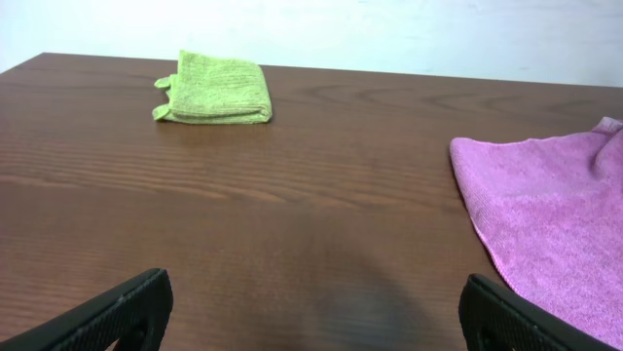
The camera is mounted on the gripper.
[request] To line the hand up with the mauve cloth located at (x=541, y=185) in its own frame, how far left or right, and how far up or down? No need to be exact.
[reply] Right 257 millimeters, then down 92 millimeters.
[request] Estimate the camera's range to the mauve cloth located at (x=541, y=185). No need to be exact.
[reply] Approx. 352 millimeters.
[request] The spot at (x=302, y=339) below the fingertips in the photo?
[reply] Yes.
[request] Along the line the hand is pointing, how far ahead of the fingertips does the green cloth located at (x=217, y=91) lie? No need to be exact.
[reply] Approx. 370 millimeters.
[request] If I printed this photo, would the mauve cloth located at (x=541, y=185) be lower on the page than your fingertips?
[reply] No.
